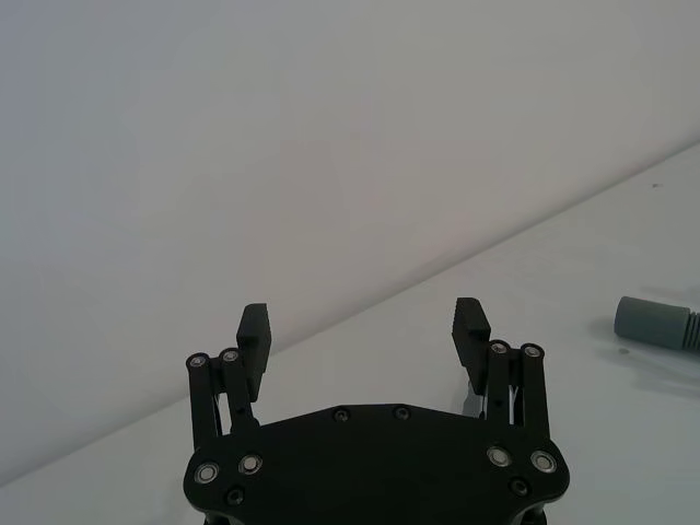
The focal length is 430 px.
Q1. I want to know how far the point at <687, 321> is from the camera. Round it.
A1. 0.26 metres

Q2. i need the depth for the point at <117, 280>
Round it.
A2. 0.33 metres

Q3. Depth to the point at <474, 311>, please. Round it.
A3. 0.16 metres

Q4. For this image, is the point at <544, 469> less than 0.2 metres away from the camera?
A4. yes

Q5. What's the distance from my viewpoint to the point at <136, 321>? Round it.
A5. 0.35 metres

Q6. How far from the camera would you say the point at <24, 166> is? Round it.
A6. 0.28 metres

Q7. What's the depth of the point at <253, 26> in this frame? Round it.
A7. 0.32 metres

